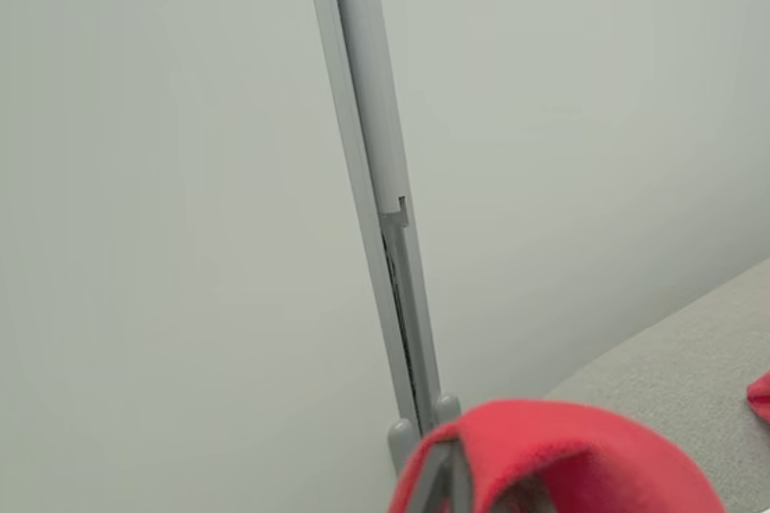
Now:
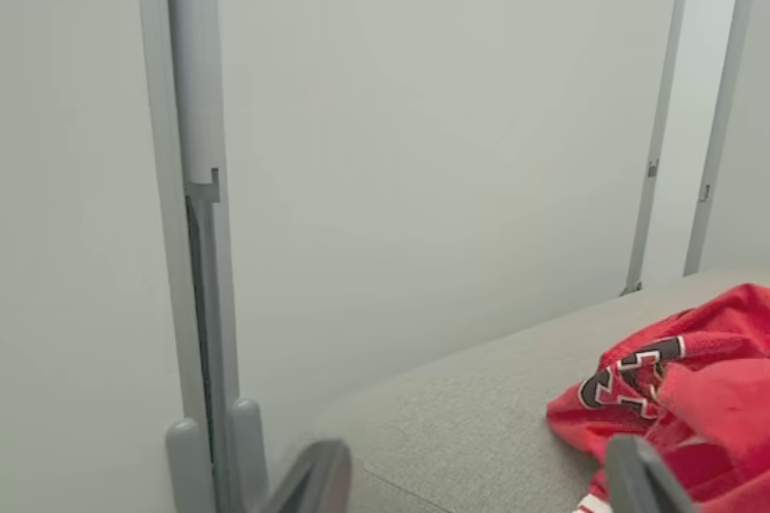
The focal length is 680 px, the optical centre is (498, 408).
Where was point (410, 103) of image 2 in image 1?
[562, 90]
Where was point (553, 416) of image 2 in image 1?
[755, 399]
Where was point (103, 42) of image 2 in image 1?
[303, 108]
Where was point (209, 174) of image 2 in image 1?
[397, 203]
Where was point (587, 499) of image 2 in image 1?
out of view
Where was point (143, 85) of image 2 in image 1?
[338, 137]
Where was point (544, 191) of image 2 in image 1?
[696, 142]
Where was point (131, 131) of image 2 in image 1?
[333, 180]
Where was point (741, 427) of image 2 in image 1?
moved
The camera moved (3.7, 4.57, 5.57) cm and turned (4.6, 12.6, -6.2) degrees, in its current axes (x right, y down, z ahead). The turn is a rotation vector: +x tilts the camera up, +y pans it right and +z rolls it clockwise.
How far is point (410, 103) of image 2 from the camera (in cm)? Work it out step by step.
In image 1: (562, 90)
Lens distortion: small
Corrected for the turn = (562, 90) rotated by (-4.6, -12.6, 6.2) degrees = (442, 155)
Shift in y = 155 - 103 = 52 px
Pixels from centre = 155 - 408 = -253 px
Depth = (focal length · move down - pixels from centre · move ahead) / shift = (680 · 4.57 - (-253) · 5.57) / 52 = (3107.6 - (-1409.21)) / 52 = 4516.81 / 52 = 86.9 cm
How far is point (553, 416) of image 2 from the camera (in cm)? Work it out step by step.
In image 1: (755, 399)
Lens distortion: small
Corrected for the turn = (755, 399) rotated by (-4.6, -12.6, 6.2) degrees = (592, 471)
Shift in y = 471 - 416 = 55 px
Pixels from centre = 471 - 408 = 63 px
Depth = (focal length · move down - pixels from centre · move ahead) / shift = (680 · 4.57 - 63 · 5.57) / 55 = (3107.6 - 350.91) / 55 = 2756.69 / 55 = 50.1 cm
